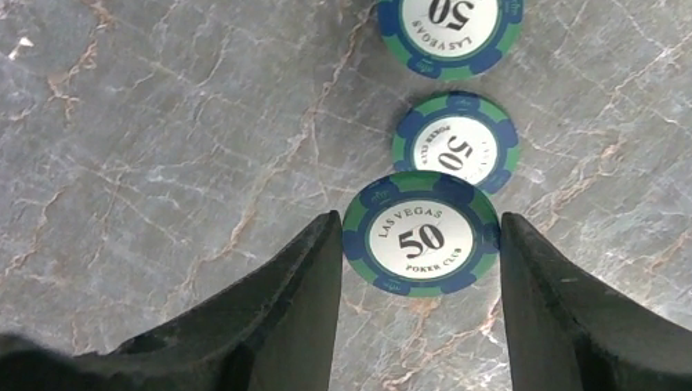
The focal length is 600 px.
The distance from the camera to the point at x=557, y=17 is 16.1 centimeters.
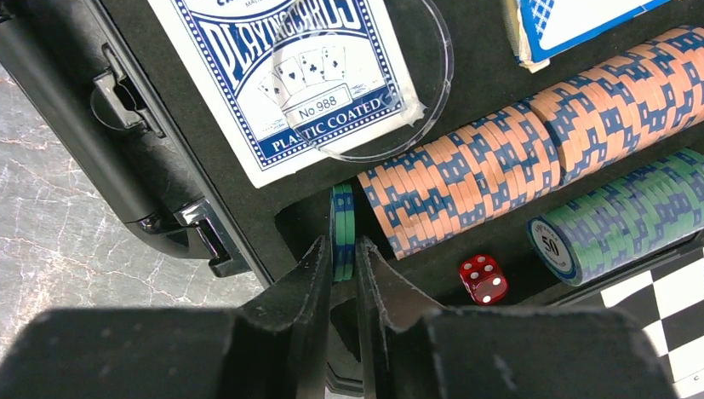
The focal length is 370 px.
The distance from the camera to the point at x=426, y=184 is 13.2 centimeters.
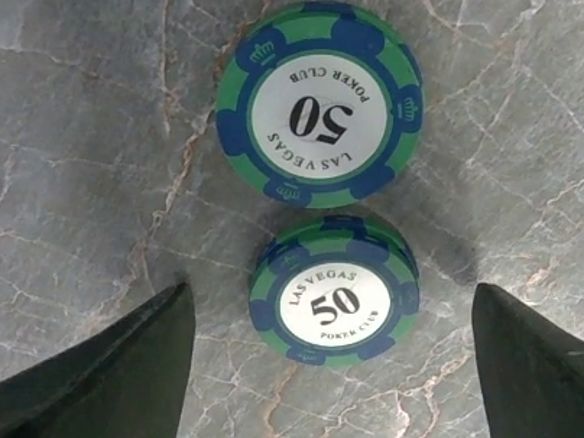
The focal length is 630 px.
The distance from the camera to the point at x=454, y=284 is 15.2 centimeters.
